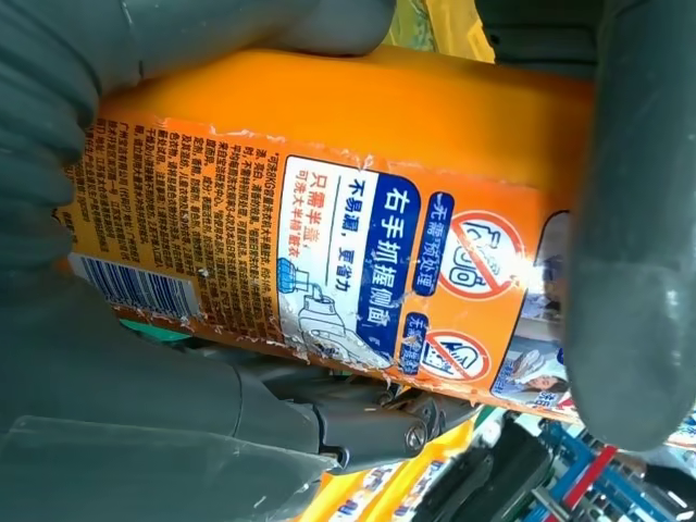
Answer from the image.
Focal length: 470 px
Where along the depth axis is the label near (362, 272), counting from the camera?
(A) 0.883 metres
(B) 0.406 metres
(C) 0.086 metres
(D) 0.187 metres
C

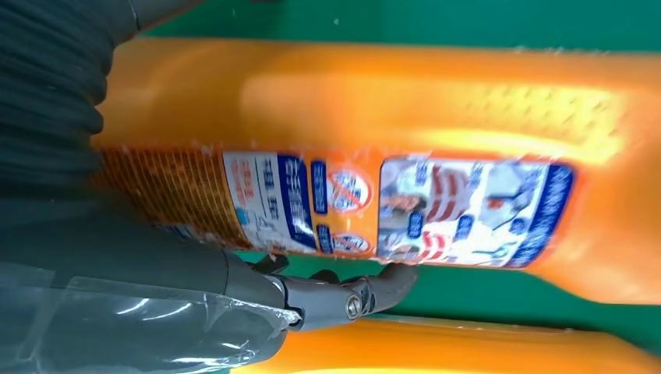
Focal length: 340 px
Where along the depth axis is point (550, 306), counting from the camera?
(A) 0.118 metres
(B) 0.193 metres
B

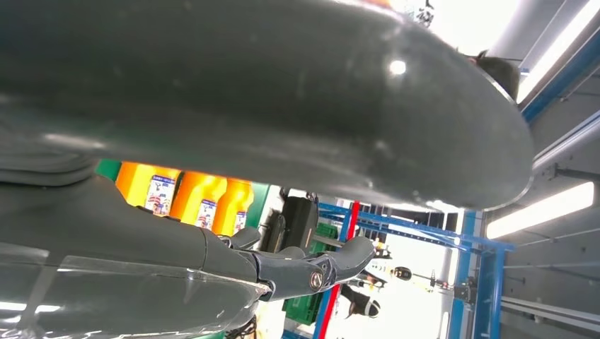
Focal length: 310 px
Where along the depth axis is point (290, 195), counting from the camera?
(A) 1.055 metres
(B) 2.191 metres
A

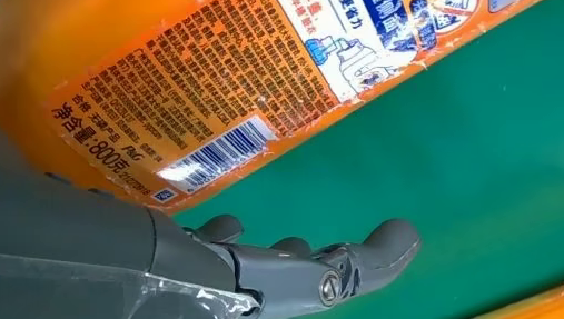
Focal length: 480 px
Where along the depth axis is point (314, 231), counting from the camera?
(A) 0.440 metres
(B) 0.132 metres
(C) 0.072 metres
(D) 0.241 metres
D

